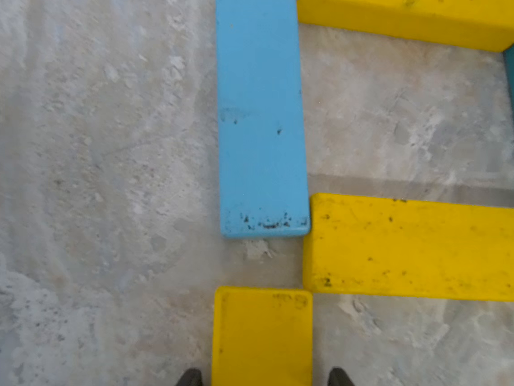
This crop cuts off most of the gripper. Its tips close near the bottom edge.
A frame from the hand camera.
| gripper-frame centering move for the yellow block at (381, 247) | Right by 0.04 meters / up by 0.03 meters |
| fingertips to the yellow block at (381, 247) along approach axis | 0.02 meters |
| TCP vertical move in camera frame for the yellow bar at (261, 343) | Up |
